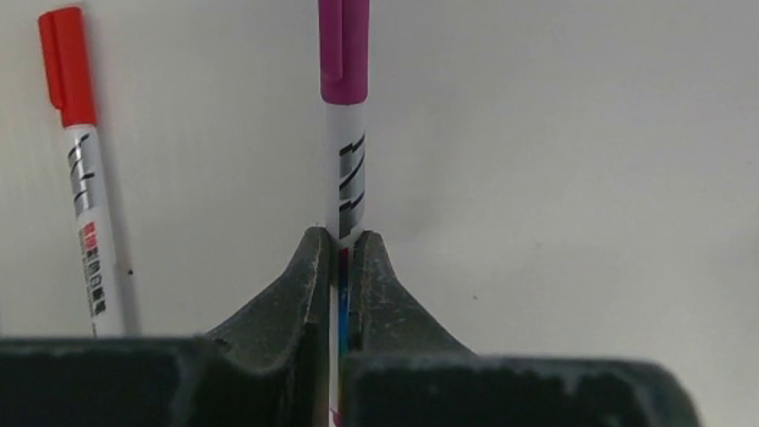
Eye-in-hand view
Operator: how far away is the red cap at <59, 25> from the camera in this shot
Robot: Close to 19.0 centimetres.
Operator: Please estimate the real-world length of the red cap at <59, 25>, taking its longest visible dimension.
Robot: Around 4.0 centimetres, longest side.
